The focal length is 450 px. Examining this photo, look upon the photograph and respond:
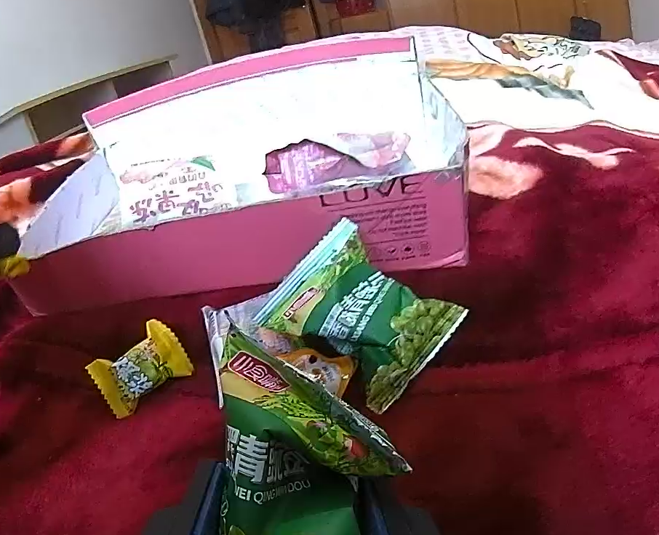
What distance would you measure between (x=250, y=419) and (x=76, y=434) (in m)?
0.14

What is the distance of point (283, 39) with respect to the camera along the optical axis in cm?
311.4

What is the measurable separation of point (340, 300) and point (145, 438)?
0.10 metres

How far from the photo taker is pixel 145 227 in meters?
0.20

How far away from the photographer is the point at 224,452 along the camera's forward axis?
0.527 ft

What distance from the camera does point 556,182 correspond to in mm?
232

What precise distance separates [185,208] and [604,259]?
0.22 m

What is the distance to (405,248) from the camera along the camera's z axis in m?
0.21

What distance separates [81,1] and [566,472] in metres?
2.74

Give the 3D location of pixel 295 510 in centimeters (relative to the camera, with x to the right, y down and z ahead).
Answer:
(-0.7, 5.5, 9.1)

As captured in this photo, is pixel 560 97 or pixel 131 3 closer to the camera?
pixel 560 97

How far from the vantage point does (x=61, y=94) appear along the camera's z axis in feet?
4.37

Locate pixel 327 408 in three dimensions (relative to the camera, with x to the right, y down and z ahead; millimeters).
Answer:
(0, 31, 95)

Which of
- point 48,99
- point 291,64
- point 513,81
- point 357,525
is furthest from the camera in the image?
point 48,99

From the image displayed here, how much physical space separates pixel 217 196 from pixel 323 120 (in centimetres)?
12.2

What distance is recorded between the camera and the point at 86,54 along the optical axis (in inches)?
75.79

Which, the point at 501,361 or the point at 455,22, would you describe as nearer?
the point at 501,361

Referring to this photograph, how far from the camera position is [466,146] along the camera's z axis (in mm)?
199

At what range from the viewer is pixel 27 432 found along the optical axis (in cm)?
18.4

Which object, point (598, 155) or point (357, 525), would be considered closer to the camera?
point (357, 525)

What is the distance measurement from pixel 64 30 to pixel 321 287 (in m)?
2.40

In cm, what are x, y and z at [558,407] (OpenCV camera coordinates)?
(7.9, 4.4, 13.3)

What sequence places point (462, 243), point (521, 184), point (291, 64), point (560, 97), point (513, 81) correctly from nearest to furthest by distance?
point (462, 243), point (521, 184), point (291, 64), point (560, 97), point (513, 81)
